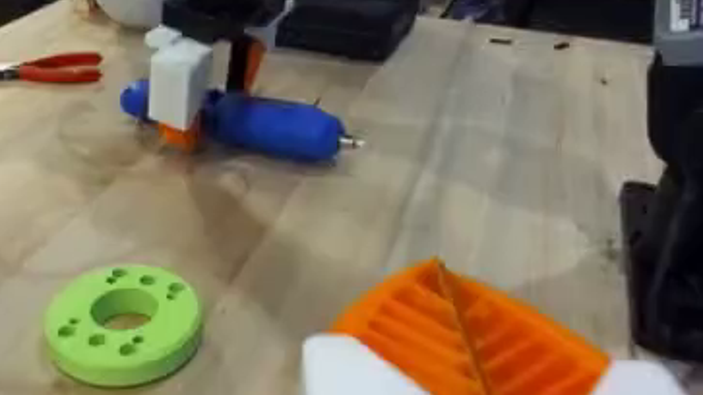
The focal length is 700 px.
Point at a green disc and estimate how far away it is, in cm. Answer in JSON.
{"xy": [122, 324], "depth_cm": 41.6}
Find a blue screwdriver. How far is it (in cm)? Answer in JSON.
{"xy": [268, 126], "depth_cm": 57.5}
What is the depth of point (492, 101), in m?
0.71
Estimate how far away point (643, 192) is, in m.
0.55
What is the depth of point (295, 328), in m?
0.42
